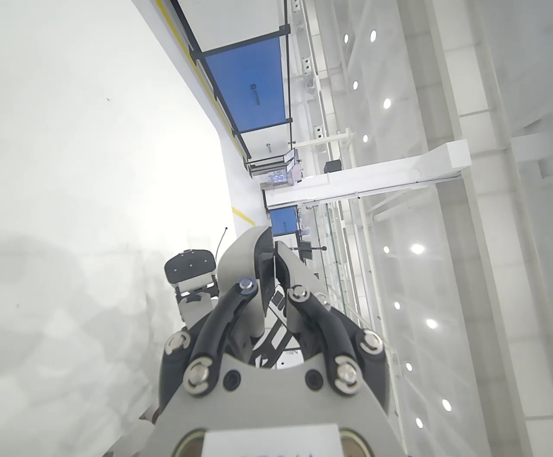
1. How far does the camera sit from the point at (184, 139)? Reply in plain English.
The depth of the point at (184, 139) is 0.40 meters.
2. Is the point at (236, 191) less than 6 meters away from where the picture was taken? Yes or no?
Yes
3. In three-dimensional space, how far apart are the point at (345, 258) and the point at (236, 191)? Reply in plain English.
The point at (236, 191) lies at a distance from the point at (345, 258) of about 3.47 meters.
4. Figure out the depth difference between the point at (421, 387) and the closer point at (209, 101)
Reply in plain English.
Subtracting the depth of the point at (209, 101) from that of the point at (421, 387) gives 1.59 meters.
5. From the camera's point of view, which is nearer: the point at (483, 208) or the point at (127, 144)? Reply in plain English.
Measured from the camera, the closer of the point at (483, 208) and the point at (127, 144) is the point at (127, 144).
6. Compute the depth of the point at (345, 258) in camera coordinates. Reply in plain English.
Seen from the camera, the point at (345, 258) lies at a depth of 4.94 meters.
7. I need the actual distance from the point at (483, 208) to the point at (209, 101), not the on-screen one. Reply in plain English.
Measured point to point, the point at (483, 208) and the point at (209, 101) are 3.35 meters apart.
